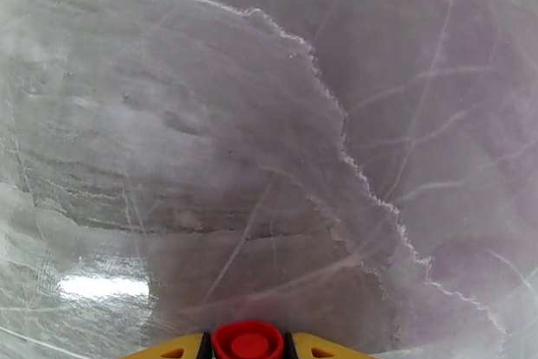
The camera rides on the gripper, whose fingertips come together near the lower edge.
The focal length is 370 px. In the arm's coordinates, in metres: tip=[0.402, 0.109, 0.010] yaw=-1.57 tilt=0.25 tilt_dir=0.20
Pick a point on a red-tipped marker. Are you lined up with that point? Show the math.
Red-tipped marker: at (249, 349)
Going straight down, the gripper lands at: (252, 347)
Gap right in the image ~ 0.000 m
Gap up in the image ~ 0.008 m
Image right, in the arm's axes = (cos(yaw), sin(yaw)) = (cos(-1.57), sin(-1.57)) = (0.001, -1.000)
Image up, in the arm's axes = (-sin(yaw), cos(yaw)) = (1.000, 0.001)
Move = gap right * image right + gap up * image up = 0.000 * (0.001, -1.000) + 0.008 * (1.000, 0.001) = (0.008, 0.000) m
Goal = tip + move = (0.402, 0.109) + (0.008, 0.000) = (0.410, 0.109) m
Distance to move = sqrt(0.008**2 + 0.000**2) = 0.008 m
Lined up (within 0.02 m)? 0.008 < 0.02, so yes
